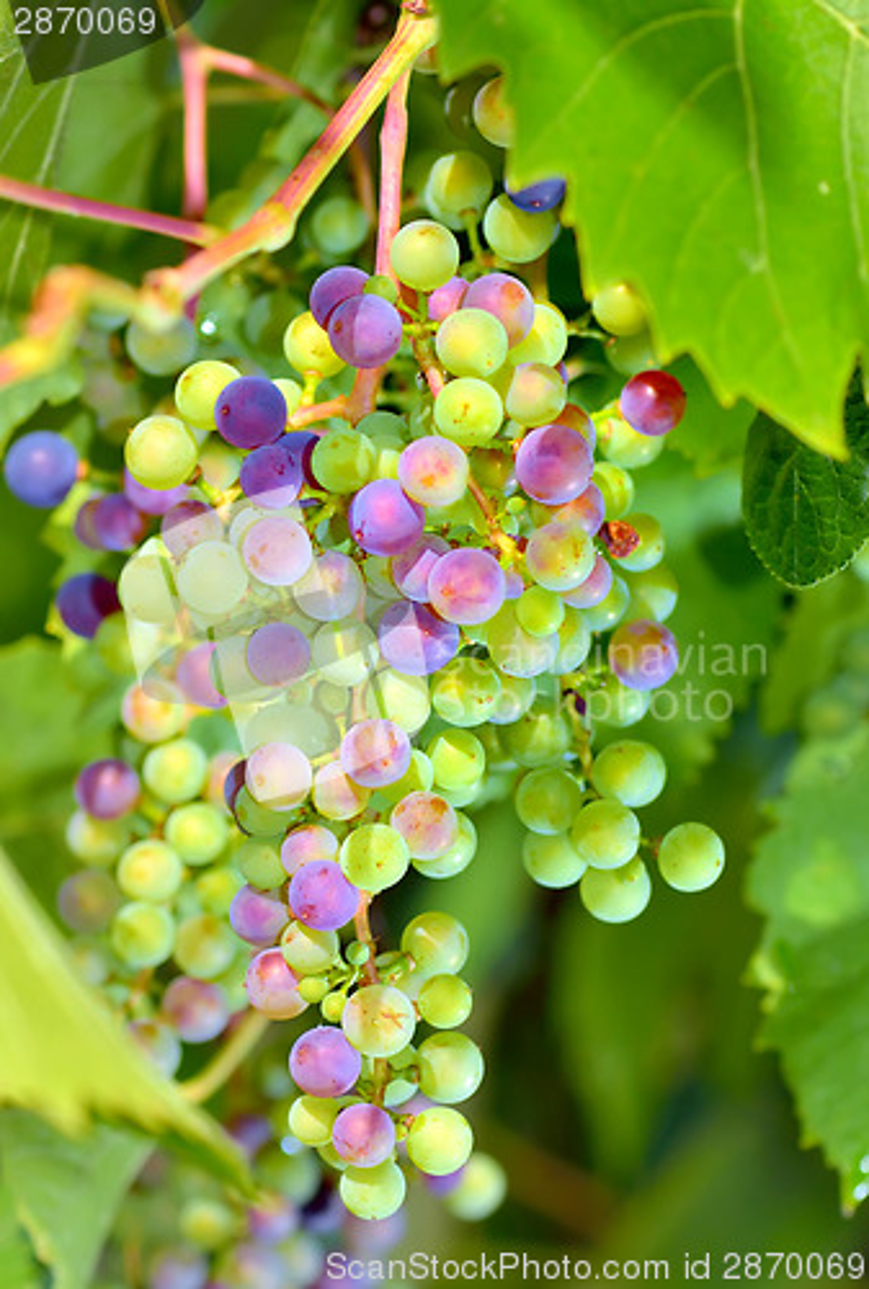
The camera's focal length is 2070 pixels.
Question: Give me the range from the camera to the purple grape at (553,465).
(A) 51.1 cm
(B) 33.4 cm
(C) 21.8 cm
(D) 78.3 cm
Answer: (B)

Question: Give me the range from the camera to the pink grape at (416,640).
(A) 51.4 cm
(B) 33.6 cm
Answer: (B)

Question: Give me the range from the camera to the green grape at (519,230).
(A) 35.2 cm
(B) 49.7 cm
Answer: (A)

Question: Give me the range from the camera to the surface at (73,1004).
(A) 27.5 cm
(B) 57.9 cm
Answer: (A)

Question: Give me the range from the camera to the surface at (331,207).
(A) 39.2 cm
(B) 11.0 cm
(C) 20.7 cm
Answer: (A)

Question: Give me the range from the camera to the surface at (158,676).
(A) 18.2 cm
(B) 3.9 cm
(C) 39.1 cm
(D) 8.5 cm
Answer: (C)

